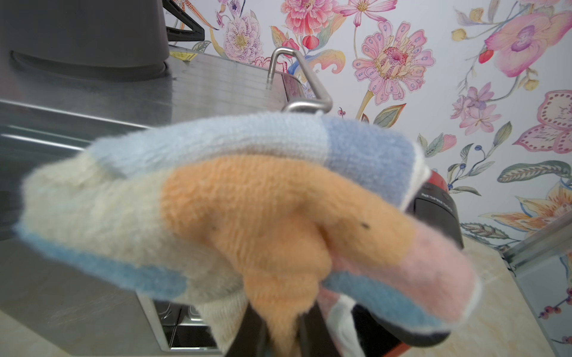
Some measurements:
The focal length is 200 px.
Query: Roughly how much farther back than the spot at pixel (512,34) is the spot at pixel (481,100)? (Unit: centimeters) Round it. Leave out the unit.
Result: 6
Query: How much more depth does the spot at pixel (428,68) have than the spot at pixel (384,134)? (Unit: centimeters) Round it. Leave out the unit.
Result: 35
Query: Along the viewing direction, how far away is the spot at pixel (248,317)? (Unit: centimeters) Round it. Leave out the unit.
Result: 6
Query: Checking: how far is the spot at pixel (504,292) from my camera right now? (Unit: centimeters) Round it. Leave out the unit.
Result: 42
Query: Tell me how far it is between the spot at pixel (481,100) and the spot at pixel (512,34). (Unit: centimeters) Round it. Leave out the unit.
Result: 11
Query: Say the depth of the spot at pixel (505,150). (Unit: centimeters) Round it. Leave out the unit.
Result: 44
